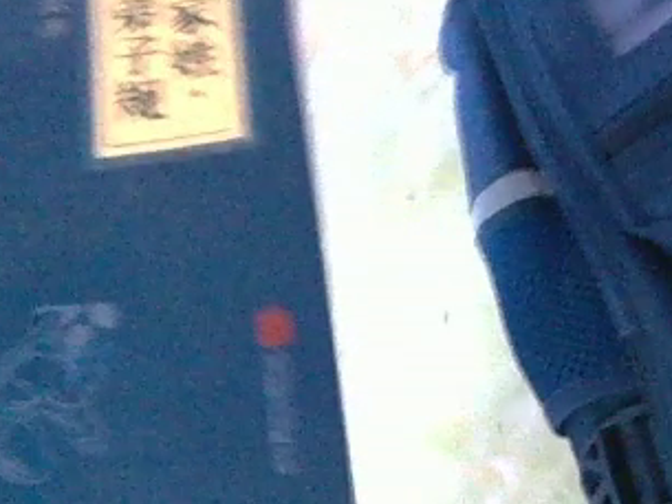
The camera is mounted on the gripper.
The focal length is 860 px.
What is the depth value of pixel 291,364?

15.8 cm

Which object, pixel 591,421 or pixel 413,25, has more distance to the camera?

pixel 413,25

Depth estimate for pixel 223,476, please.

15.4 cm

